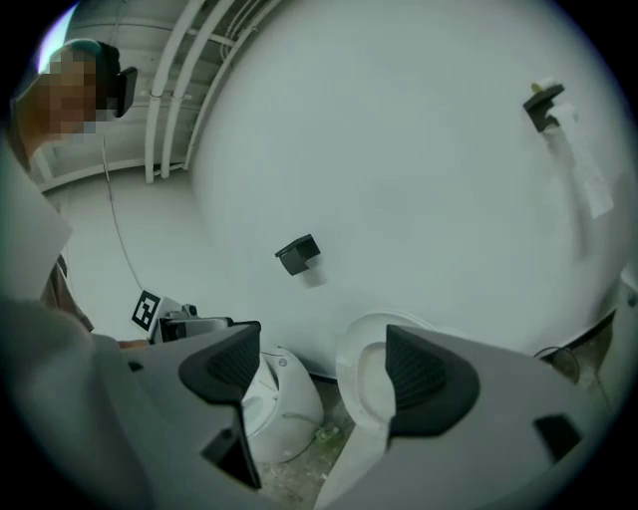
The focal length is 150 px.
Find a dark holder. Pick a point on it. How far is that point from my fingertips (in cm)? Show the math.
Where the fingertips would meet: pixel (308, 323), depth ~ 10.7 cm
Dark holder: pixel (304, 248), depth ~ 66.9 cm
Ahead = object depth - fingertip depth = 66.9 - 10.7 = 56.2 cm
Right of the fingertips ~ -5.2 cm
Down from the fingertips ~ -7.5 cm
Total distance = sqrt(ahead**2 + right**2 + down**2) = sqrt(56.2**2 + (-5.2)**2 + (-7.5)**2) = 56.9 cm
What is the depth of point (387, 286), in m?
0.544
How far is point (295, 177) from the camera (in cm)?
62.1
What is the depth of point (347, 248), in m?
0.593
